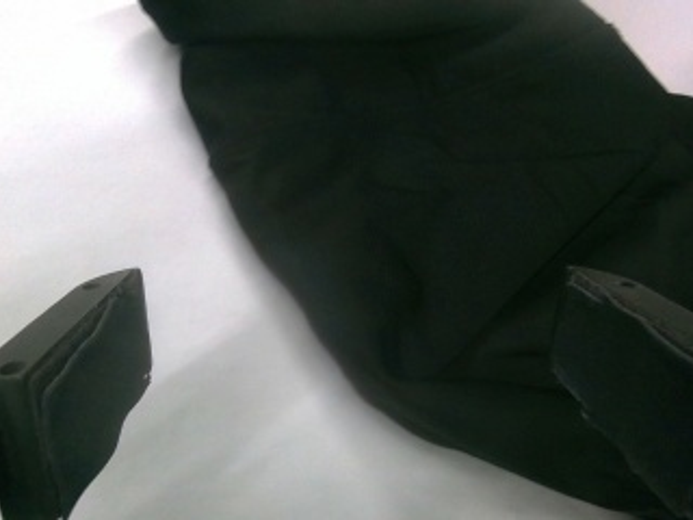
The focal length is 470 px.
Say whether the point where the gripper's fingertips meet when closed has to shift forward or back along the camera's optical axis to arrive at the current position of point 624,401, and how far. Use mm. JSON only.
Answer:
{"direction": "back", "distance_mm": 33}

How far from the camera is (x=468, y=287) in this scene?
16.8 centimetres

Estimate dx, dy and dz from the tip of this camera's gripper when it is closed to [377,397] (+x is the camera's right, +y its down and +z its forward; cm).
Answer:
(0.9, 3.3, 2.2)

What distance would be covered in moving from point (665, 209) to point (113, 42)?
243 millimetres

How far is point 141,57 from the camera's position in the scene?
0.583 ft

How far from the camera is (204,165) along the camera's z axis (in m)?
0.162

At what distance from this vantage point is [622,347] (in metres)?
0.080

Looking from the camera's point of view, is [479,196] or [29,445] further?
[479,196]

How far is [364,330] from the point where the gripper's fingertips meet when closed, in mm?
30

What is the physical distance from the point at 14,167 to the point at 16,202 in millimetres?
14

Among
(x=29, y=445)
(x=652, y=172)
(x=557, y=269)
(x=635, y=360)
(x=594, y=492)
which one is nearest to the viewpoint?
(x=29, y=445)

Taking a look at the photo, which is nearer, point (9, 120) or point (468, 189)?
point (9, 120)

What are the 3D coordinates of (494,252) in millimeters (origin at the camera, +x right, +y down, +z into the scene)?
(54, -3, 178)

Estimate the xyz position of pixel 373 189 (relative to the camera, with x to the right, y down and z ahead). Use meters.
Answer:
(0.010, -0.026, 0.177)

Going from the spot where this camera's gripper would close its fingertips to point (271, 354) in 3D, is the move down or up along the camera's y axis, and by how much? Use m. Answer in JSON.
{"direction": "down", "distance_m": 0.022}

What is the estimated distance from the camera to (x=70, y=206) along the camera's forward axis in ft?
0.464

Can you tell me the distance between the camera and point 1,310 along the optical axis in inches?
4.79

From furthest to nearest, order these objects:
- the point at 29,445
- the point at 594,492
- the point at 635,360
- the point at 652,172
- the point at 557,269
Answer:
1. the point at 652,172
2. the point at 557,269
3. the point at 594,492
4. the point at 635,360
5. the point at 29,445

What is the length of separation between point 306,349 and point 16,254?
9.1cm

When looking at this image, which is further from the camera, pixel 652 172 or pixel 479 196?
pixel 652 172

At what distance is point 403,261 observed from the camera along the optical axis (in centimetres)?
16.6

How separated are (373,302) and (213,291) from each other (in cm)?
5.0

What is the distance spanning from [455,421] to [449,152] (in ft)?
0.354

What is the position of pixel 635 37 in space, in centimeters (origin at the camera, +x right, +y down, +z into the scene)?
(16.4, -12.7, 28.2)

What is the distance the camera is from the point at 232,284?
145mm

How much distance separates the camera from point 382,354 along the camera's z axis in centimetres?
13.7
